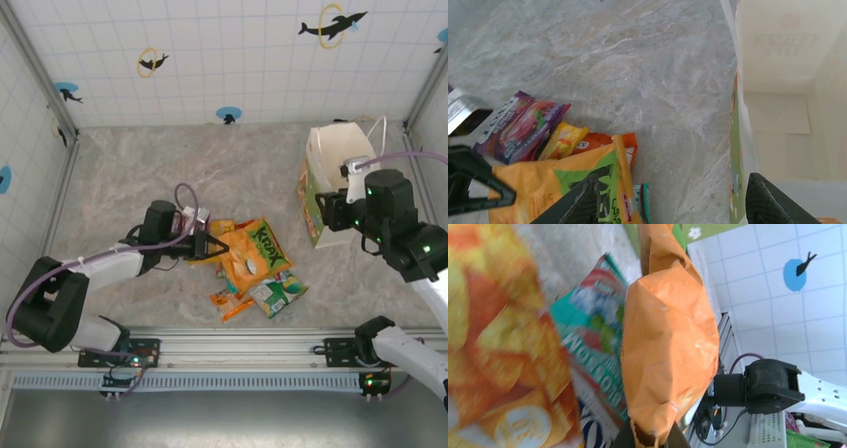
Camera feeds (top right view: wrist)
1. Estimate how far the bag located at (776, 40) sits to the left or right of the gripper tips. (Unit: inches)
right by 5.2 in
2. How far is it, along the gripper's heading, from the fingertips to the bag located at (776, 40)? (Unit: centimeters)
26.8 cm
